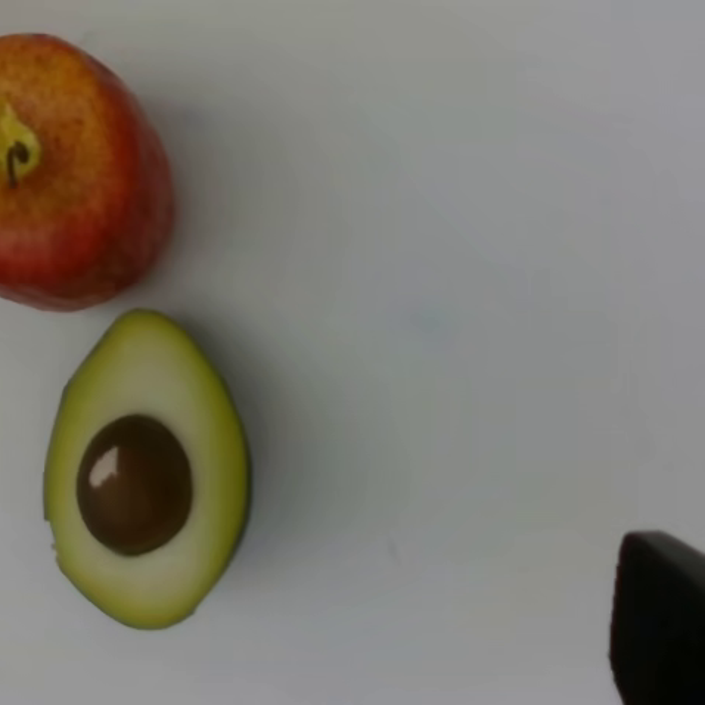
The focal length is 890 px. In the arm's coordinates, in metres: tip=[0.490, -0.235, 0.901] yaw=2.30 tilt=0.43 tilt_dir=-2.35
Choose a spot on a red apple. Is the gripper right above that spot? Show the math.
Red apple: at (37, 168)
Where the gripper would land: (258, 469)
Offset right in the image ~ -0.060 m
Offset up in the image ~ 0.089 m
Image right, in the arm's axes = (cos(yaw), sin(yaw)) = (cos(2.30), sin(2.30)) = (-0.666, 0.746)
Image up, in the arm's axes = (-sin(yaw), cos(yaw)) = (-0.746, -0.666)
Move = offset right * image right + offset up * image up = -0.060 * (-0.666, 0.746) + 0.089 * (-0.746, -0.666) = (-0.026, -0.104) m
Goal = tip + move = (0.490, -0.235) + (-0.026, -0.104) = (0.464, -0.339) m
Distance to move = sqrt((-0.026)**2 + (-0.104)**2) = 0.107 m
Lined up (within 0.02 m)? 0.107 >= 0.02, so no
